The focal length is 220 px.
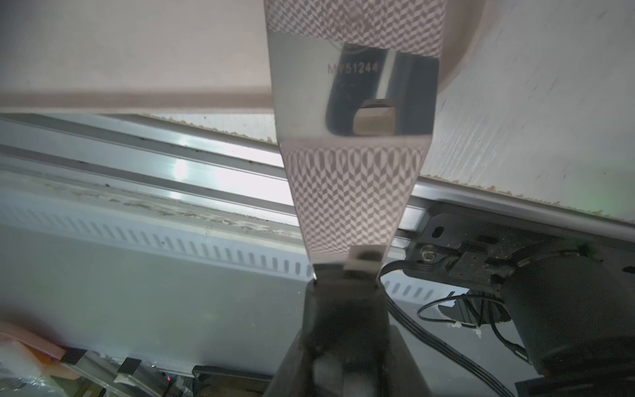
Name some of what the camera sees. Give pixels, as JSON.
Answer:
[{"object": "metal spatula", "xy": [354, 192]}]

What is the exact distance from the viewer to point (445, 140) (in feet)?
0.42

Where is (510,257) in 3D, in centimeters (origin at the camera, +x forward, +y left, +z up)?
(13.8, -11.5, -3.0)

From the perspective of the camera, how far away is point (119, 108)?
120 mm

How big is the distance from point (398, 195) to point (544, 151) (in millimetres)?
124

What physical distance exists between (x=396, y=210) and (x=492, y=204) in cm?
12.6

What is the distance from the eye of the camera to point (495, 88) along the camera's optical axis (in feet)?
0.36

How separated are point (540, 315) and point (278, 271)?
18.9 centimetres

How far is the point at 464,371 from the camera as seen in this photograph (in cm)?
11.2

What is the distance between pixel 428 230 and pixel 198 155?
16.8 centimetres

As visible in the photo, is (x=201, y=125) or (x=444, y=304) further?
(x=444, y=304)

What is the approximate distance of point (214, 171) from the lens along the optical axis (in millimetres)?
155

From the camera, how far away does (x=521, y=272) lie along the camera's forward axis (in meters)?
0.13

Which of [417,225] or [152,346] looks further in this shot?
[152,346]

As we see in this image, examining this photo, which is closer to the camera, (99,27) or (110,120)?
(99,27)

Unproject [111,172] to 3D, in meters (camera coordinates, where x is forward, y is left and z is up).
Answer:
(0.167, 0.161, 0.023)

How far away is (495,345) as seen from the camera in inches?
4.81

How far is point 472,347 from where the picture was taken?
0.13 metres
